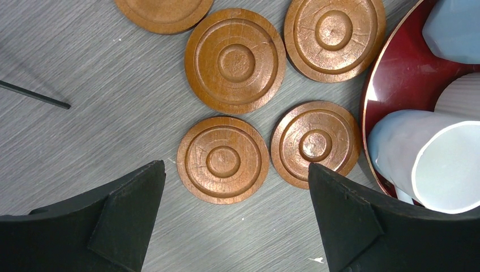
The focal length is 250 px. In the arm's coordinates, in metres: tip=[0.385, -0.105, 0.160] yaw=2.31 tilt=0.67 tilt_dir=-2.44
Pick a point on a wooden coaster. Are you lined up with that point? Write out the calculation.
Wooden coaster: pixel (235, 59)
Where the gripper would land if lowered vertically: (234, 129)
Offset right in the image ≈ 0.002 m
Offset up in the image ≈ 0.077 m
Image right, in the arm's axes = (cos(yaw), sin(yaw)) = (cos(2.31), sin(2.31)) = (-0.674, 0.739)
Image up, in the arm's axes = (-sin(yaw), cos(yaw)) = (-0.739, -0.674)
Move = offset right * image right + offset up * image up = 0.002 * (-0.674, 0.739) + 0.077 * (-0.739, -0.674) = (-0.058, -0.050) m
New position = tip + move = (0.385, -0.105) + (-0.058, -0.050) = (0.327, -0.155) m
Distance to move = sqrt((-0.058)^2 + (-0.050)^2) = 0.077 m
Lined up (within 0.02 m)? 0.077 >= 0.02, so no
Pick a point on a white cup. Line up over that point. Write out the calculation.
White cup: pixel (424, 143)
Where the gripper would land if lowered vertically: (234, 129)
Offset right in the image ≈ 0.163 m
Offset up in the image ≈ 0.000 m
Image right, in the arm's axes = (cos(yaw), sin(yaw)) = (cos(2.31), sin(2.31)) = (-0.674, 0.739)
Image up, in the arm's axes = (-sin(yaw), cos(yaw)) = (-0.739, -0.674)
Move = offset right * image right + offset up * image up = 0.163 * (-0.674, 0.739) + 0.000 * (-0.739, -0.674) = (-0.110, 0.120) m
New position = tip + move = (0.385, -0.105) + (-0.110, 0.120) = (0.275, 0.015) m
Distance to move = sqrt((-0.110)^2 + 0.120^2) = 0.163 m
Already lined up (within 0.02 m)? 0.163 >= 0.02, so no
